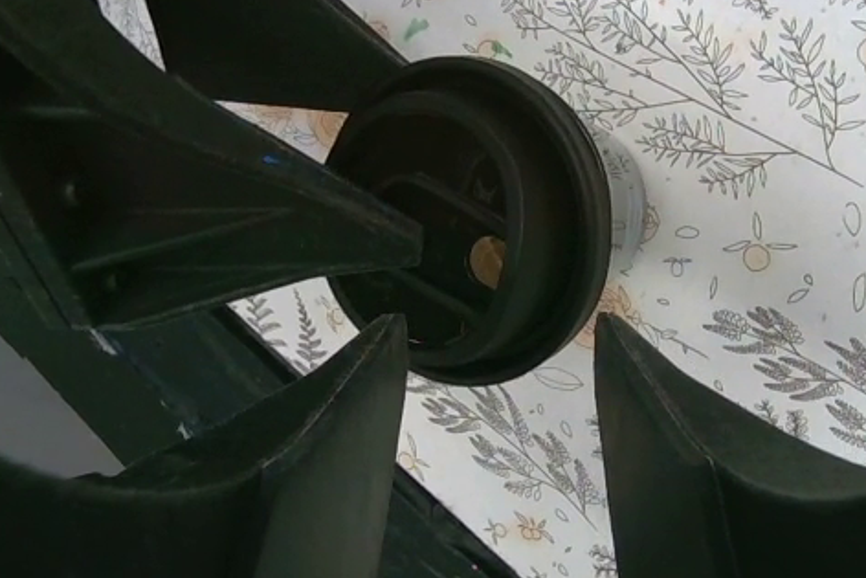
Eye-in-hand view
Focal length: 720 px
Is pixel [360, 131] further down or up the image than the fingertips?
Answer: Up.
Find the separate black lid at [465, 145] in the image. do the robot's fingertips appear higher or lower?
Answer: Lower.
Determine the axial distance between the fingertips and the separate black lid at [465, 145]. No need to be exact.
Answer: 0.05 m.
